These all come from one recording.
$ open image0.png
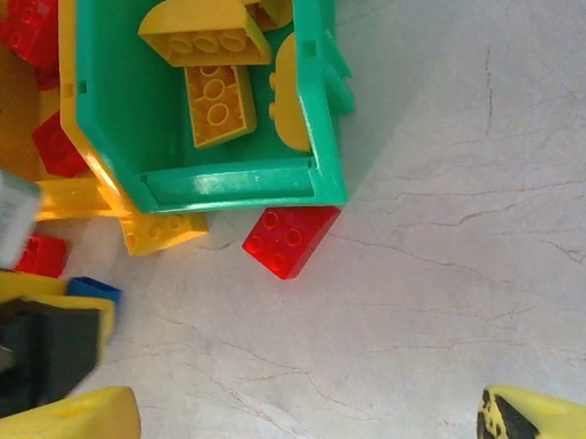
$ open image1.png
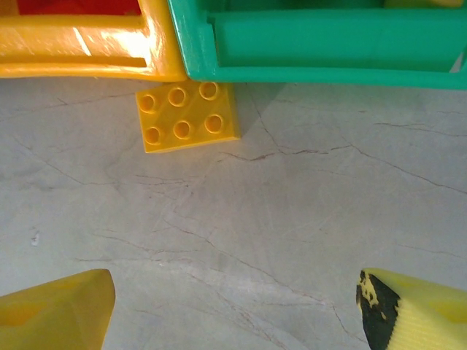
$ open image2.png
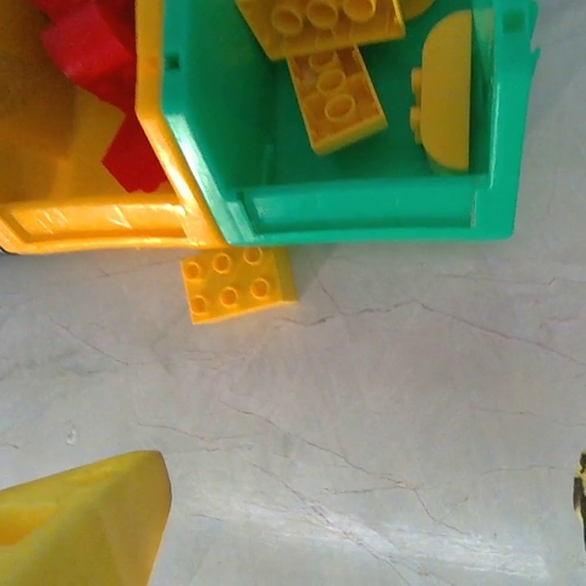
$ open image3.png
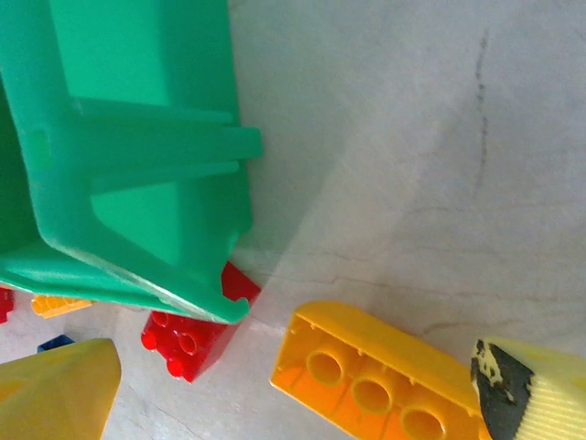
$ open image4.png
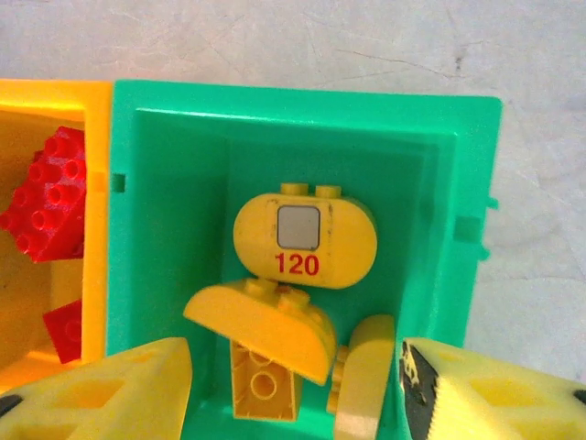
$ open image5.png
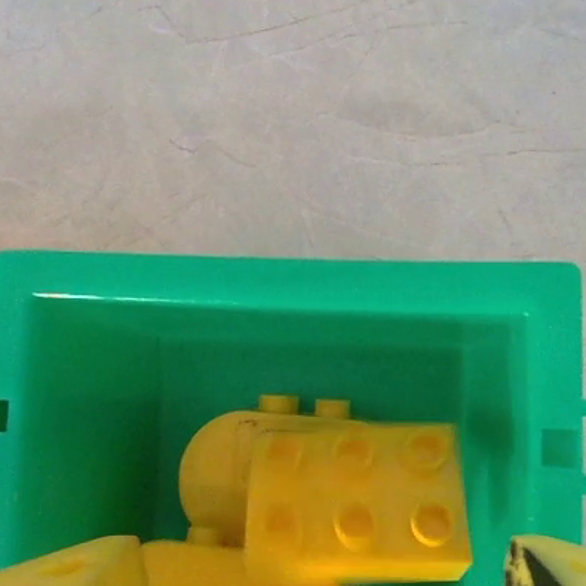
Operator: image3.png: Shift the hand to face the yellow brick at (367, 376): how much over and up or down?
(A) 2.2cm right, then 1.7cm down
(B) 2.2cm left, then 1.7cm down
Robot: (A)
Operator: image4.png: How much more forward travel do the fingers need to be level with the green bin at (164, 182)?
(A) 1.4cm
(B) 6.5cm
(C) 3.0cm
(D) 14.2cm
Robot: (B)
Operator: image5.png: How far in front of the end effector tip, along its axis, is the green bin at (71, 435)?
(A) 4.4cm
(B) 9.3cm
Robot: (A)
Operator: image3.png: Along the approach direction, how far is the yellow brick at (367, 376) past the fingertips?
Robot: 0.9cm.
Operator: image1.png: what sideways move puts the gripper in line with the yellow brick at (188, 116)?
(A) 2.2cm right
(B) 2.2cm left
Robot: (B)
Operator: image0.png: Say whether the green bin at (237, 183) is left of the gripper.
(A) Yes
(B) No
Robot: (A)
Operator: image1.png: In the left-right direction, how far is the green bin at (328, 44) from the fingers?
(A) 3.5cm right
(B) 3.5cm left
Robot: (A)
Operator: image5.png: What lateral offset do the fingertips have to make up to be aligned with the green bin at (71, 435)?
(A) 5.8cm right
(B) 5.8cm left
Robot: (B)
